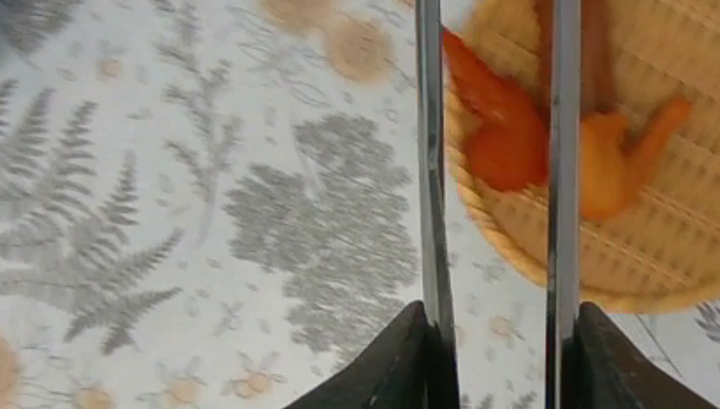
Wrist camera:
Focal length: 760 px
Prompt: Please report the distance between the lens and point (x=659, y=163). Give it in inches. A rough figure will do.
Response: Point (x=659, y=163) sits about 13in away.

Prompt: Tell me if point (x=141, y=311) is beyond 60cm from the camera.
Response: nope

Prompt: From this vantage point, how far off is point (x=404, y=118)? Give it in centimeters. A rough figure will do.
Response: Roughly 36cm.

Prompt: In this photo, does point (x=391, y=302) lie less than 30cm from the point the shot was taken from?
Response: nope

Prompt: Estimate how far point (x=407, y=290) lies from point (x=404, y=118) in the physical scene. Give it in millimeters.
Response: About 81mm, straight-line.

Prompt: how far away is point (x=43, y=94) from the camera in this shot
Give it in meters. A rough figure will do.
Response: Roughly 0.39m from the viewpoint.

